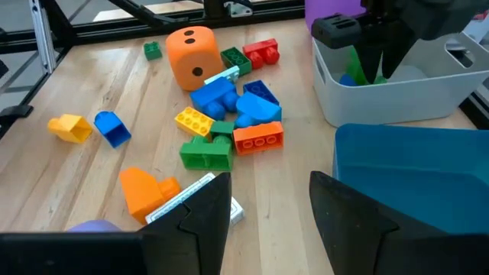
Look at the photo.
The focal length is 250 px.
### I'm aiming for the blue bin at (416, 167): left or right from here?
right

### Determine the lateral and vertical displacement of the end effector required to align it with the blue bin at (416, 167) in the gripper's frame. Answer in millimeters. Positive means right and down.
(192, 78)

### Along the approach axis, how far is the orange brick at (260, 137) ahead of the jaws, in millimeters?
206

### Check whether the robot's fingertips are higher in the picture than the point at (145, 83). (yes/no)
no

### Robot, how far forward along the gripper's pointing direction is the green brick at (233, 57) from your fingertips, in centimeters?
37.9

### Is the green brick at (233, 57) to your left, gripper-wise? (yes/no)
yes

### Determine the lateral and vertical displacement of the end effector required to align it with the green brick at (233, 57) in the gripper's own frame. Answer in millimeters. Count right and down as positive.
(-34, -36)

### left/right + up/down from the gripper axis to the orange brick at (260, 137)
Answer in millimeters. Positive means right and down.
(9, 56)

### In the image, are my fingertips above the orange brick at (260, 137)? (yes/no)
no

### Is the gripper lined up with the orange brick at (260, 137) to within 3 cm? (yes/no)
no

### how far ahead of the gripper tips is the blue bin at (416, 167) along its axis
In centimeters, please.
16.5

